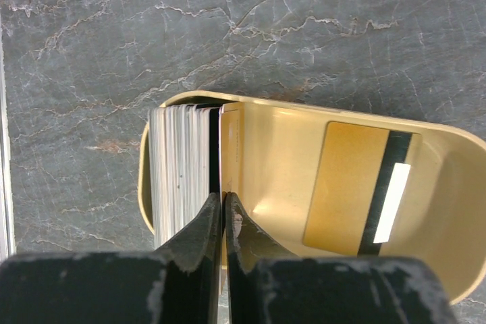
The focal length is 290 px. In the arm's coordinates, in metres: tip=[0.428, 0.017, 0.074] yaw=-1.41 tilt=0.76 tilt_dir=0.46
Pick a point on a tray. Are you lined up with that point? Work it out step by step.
Tray: pixel (469, 203)
Going straight down, the gripper lands at: (245, 177)
Offset right in the image ≈ 0.129 m
Offset up in the image ≈ -0.007 m
Image right, in the arm's axes = (cos(yaw), sin(yaw)) = (cos(-1.41), sin(-1.41)) = (0.160, -0.987)
Image up, in the arm's axes = (-sin(yaw), cos(yaw)) = (0.987, 0.160)
Move = offset right · image right + offset up · image up = 0.129 · (0.160, -0.987) + (-0.007) · (0.987, 0.160) = (0.014, -0.128) m
Target = tip + move = (0.428, 0.017) + (0.014, -0.128) = (0.442, -0.111) m
Length of the move = √(0.014² + (-0.128)²) = 0.129 m
Lined up (within 0.02 m)? 0.129 ≥ 0.02, so no
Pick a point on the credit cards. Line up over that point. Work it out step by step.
Credit cards: pixel (181, 169)
Going straight down, the gripper lands at: (245, 177)
Offset right in the image ≈ -0.022 m
Offset up in the image ≈ 0.015 m
Image right, in the arm's axes = (cos(yaw), sin(yaw)) = (cos(-1.41), sin(-1.41)) = (0.160, -0.987)
Image up, in the arm's axes = (-sin(yaw), cos(yaw)) = (0.987, 0.160)
Move = offset right · image right + offset up · image up = -0.022 · (0.160, -0.987) + 0.015 · (0.987, 0.160) = (0.011, 0.024) m
Target = tip + move = (0.428, 0.017) + (0.011, 0.024) = (0.439, 0.041) m
Length of the move = √(0.011² + 0.024²) = 0.026 m
Lined up already (within 0.02 m)? 0.026 ≥ 0.02, so no
